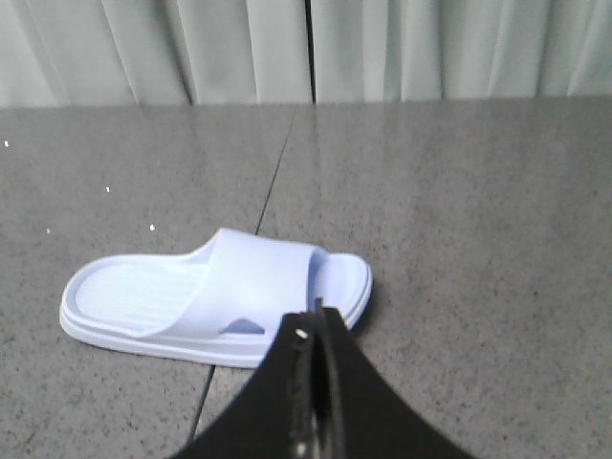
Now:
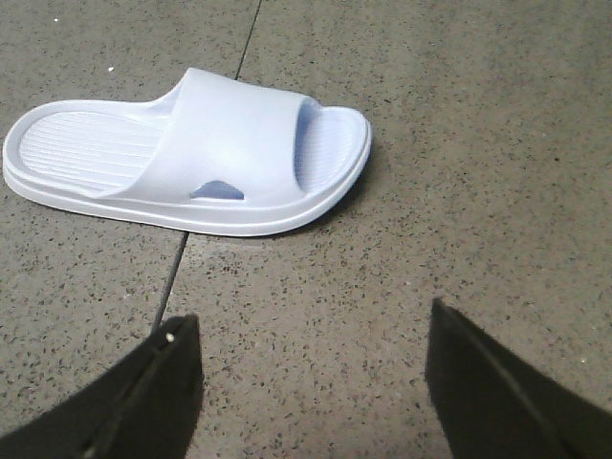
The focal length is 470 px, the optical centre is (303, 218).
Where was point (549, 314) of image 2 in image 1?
[542, 434]
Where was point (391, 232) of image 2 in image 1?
[395, 361]
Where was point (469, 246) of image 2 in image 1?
[465, 372]
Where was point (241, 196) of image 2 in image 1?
[262, 331]
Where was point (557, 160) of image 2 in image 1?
[535, 294]
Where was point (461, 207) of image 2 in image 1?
[455, 337]
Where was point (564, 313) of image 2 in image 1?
[555, 432]
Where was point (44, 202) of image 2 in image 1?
[92, 341]
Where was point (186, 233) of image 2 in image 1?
[213, 367]
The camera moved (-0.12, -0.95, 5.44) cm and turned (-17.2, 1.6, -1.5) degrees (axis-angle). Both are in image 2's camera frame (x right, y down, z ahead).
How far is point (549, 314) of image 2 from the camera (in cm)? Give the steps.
In image 1: (542, 434)
Lens distortion: small
With the camera's turn undone = (542, 434) rotated by (17.2, -1.6, 1.5) degrees = (503, 283)
Parallax in x = 503 - 549 = -46 px
Pixels from centre = 503 - 303 = 200 px
Depth = (focal length * move right - pixels from centre * move ahead) / parallax = (470 * (-0.12) - 200 * 5.44) / (-46) = (-56.4 - 1088) / (-46) = -1144.4 / (-46) = 24.9 cm
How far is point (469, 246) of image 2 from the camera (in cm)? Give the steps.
In image 1: (465, 372)
Lens distortion: small
With the camera's turn undone = (465, 372) rotated by (17.2, -1.6, 1.5) degrees = (441, 229)
Parallax in x = 441 - 469 = -28 px
Pixels from centre = 441 - 303 = 138 px
Depth = (focal length * move right - pixels from centre * move ahead) / parallax = (470 * (-0.12) - 138 * 5.44) / (-28) = (-56.4 - 750.72) / (-28) = -807.12 / (-28) = 28.8 cm
